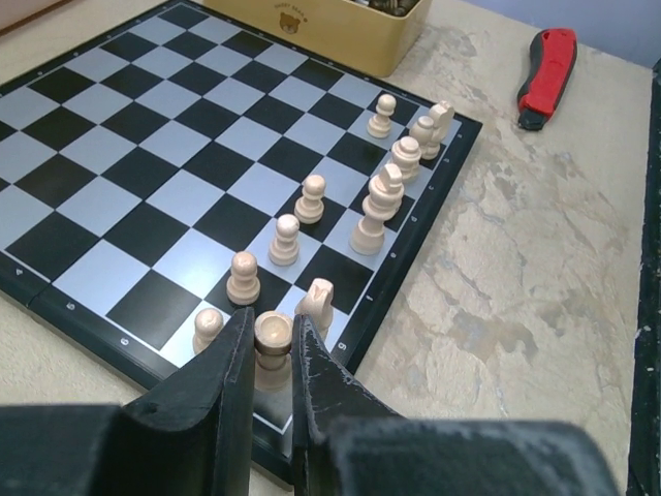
| distance camera to the surface at (x=35, y=90) | 276 mm |
| line length the surface at (x=21, y=102) to the surface at (x=44, y=277) | 139 mm |
| distance camera to the surface at (x=44, y=277) | 201 mm |
